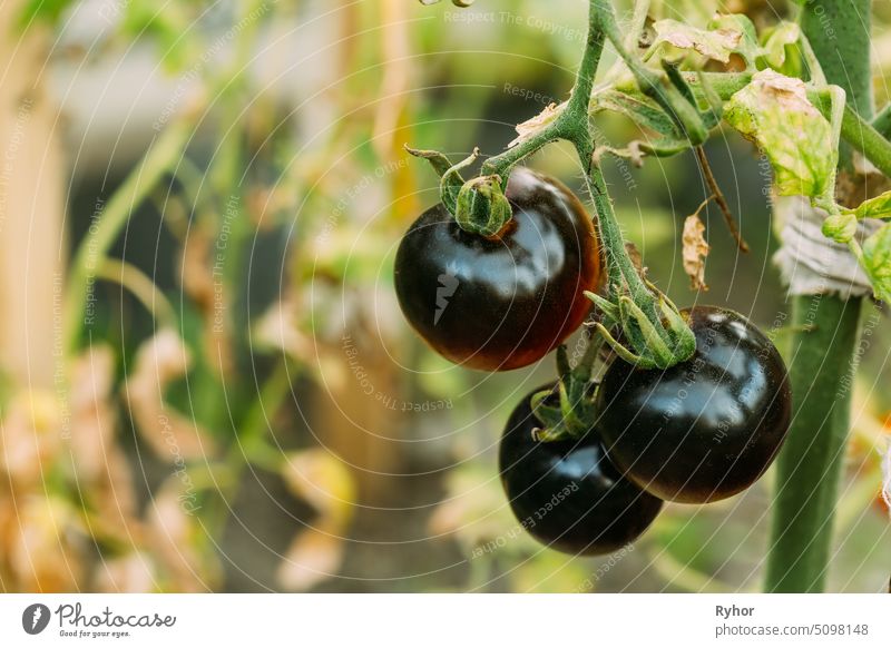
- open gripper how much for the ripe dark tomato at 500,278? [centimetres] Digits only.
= 6.0
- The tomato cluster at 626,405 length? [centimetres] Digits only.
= 12.2
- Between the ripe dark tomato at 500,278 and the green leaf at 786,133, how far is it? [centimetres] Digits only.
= 9.0
